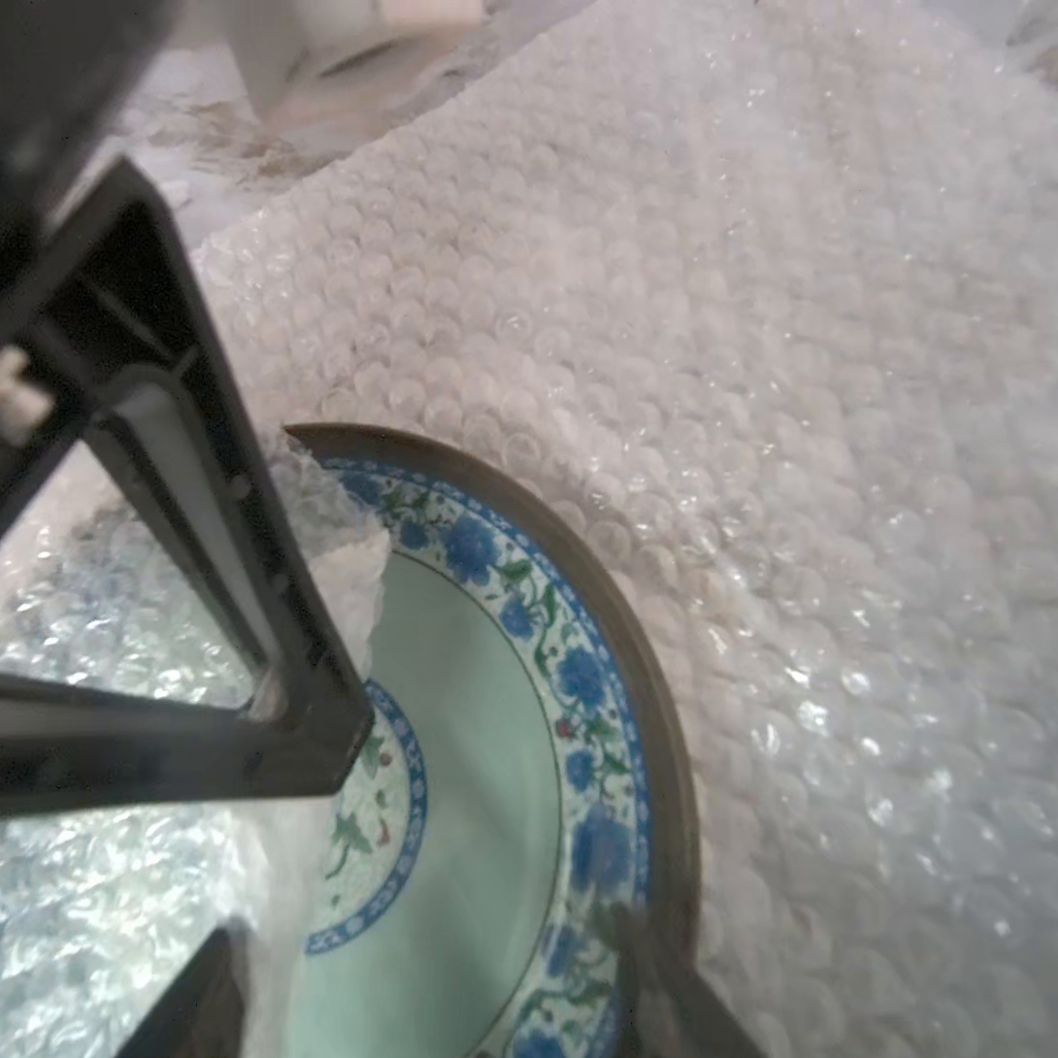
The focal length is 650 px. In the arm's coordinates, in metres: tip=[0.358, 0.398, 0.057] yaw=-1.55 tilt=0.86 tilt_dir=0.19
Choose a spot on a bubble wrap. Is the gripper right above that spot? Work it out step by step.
Bubble wrap: at (931, 398)
Where the gripper would land: (468, 932)
Offset right in the image ≈ 0.101 m
Offset up in the image ≈ 0.099 m
Image right, in the arm's axes = (cos(yaw), sin(yaw)) = (cos(-1.55), sin(-1.55)) = (0.021, -1.000)
Image up, in the arm's axes = (-sin(yaw), cos(yaw)) = (1.000, 0.021)
Move = offset right × image right + offset up × image up = 0.101 × (0.021, -1.000) + 0.099 × (1.000, 0.021) = (0.101, -0.099) m
Target = tip + move = (0.358, 0.398) + (0.101, -0.099) = (0.459, 0.299) m
Distance to move = √(0.101² + (-0.099)²) = 0.141 m
Lined up (within 0.02 m)? 0.141 ≥ 0.02, so no
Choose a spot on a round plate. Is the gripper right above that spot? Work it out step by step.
Round plate: at (517, 798)
Where the gripper would land: (468, 932)
Offset right in the image ≈ 0.010 m
Offset up in the image ≈ 0.022 m
Image right, in the arm's axes = (cos(yaw), sin(yaw)) = (cos(-1.55), sin(-1.55)) = (0.021, -1.000)
Image up, in the arm's axes = (-sin(yaw), cos(yaw)) = (1.000, 0.021)
Move = offset right × image right + offset up × image up = 0.010 × (0.021, -1.000) + 0.022 × (1.000, 0.021) = (0.022, -0.010) m
Target = tip + move = (0.358, 0.398) + (0.022, -0.010) = (0.380, 0.388) m
Distance to move = √(0.022² + (-0.010)²) = 0.024 m
Lined up (within 0.02 m)? 0.024 ≥ 0.02, so no
